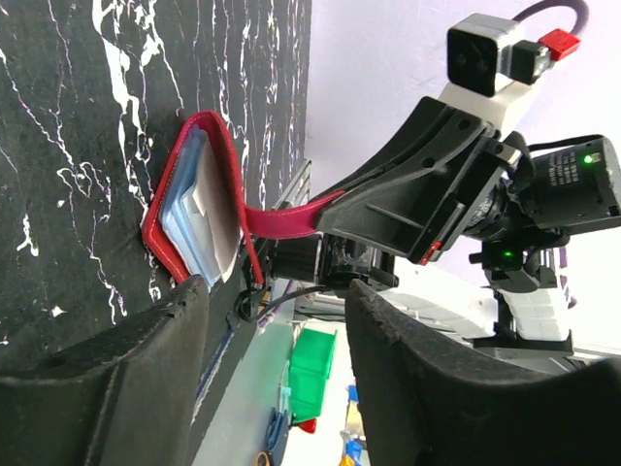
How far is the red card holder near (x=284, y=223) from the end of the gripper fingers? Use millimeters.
Approx. 101 mm

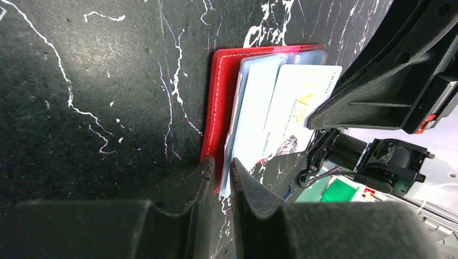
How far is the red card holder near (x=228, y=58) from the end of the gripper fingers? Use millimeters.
Approx. 63 mm

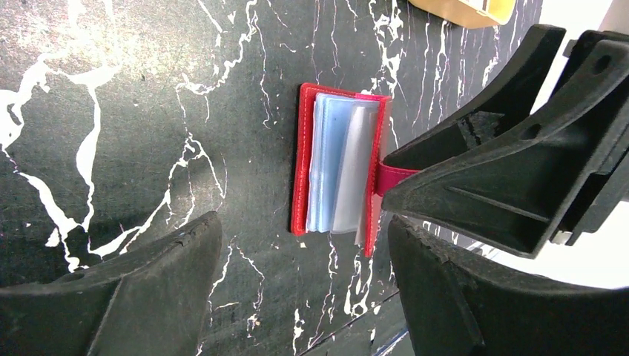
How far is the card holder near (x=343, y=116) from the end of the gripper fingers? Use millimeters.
Approx. 92 mm

